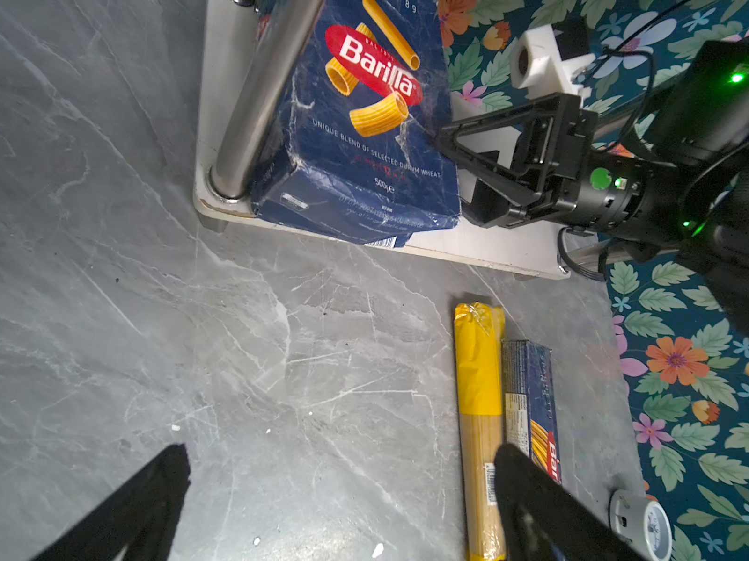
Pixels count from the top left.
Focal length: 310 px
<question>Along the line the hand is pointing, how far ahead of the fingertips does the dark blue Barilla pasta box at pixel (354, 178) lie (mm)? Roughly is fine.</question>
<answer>131 mm</answer>
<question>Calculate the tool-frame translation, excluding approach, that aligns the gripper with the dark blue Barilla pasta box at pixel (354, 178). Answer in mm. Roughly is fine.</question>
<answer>Right by 8 mm / up by 56 mm</answer>
